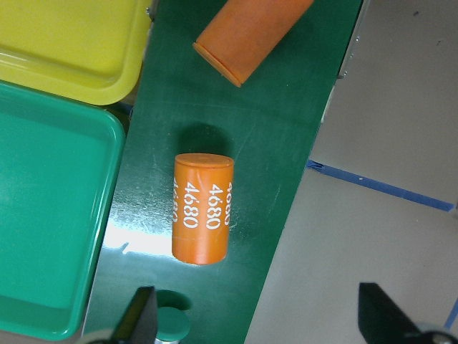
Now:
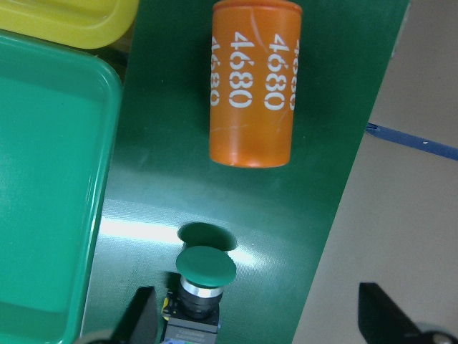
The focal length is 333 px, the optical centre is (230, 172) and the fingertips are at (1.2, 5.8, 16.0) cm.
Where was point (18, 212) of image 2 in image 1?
[34, 225]
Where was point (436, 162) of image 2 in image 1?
[370, 194]
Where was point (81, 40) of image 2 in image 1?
[95, 99]
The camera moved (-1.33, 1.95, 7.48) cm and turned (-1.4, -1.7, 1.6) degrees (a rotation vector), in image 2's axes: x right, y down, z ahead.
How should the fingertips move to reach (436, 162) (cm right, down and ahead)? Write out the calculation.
Match in image 1: (370, 194)
Lens distortion: small
Without the rotation = (370, 194) rotated by (1.4, 1.7, -1.6) degrees = (382, 182)
Parallax in x = 382 - 436 = -54 px
Pixels from centre = 382 - 230 = 152 px
Depth = (focal length * move right - pixels from centre * move ahead) / parallax = (333 * (-1.33) - 152 * 7.48) / (-54) = (-442.89 - 1136.96) / (-54) = -1579.85 / (-54) = 29.3 cm
Right of the camera = (x - centre x) * depth / focal length = (436 - 230) * 29.3 / 333 = 18.1 cm
Down from the camera = (y - centre y) * depth / focal length = (162 - 172) * 29.3 / 333 = -0.9 cm
From the fingertips = (right, down, depth) - fingertips = (18.1, -0.9, 29.3) - (1.2, 5.8, 16.0) = (16.9, -6.7, 13.3) cm
Between the fingers? no
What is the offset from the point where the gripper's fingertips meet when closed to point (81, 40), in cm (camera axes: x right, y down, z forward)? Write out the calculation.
Match in image 1: (95, 99)
Lens distortion: small
Without the rotation = (95, 99) rotated by (1.4, 1.7, -1.6) degrees = (104, 95)
Parallax in y = 95 - 40 = 55 px
Pixels from centre = 95 - 172 = -77 px
Depth = (focal length * move down - pixels from centre * move ahead) / parallax = (333 * 1.95 - (-77) * 7.48) / 55 = (649.35 - (-575.96)) / 55 = 1225.31 / 55 = 22.3 cm
Right of the camera = (x - centre x) * depth / focal length = (81 - 230) * 22.3 / 333 = -10.0 cm
Down from the camera = (y - centre y) * depth / focal length = (40 - 172) * 22.3 / 333 = -8.8 cm
From the fingertips = (right, down, depth) - fingertips = (-10.0, -8.8, 22.3) - (1.2, 5.8, 16.0) = (-11.2, -14.6, 6.3) cm
Between the fingers? no
